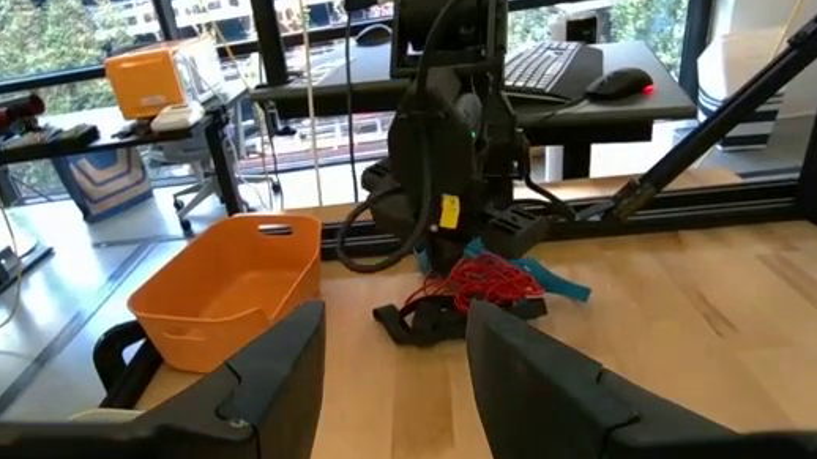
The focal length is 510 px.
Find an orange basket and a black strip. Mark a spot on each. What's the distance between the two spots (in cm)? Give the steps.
Orange basket: at (240, 276), depth: about 63.2 cm
Black strip: at (54, 347), depth: about 213.1 cm
Gap across the image: about 120.2 cm
Depth gap = 213.1 - 63.2 = 149.9 cm
Straight-line distance = sqrt(gap across the image^2 + depth gap^2) = sqrt(120.2^2 + 149.9^2) = 192.1 cm
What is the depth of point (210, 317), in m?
0.574
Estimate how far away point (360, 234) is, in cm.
66.7
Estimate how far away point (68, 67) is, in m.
3.323
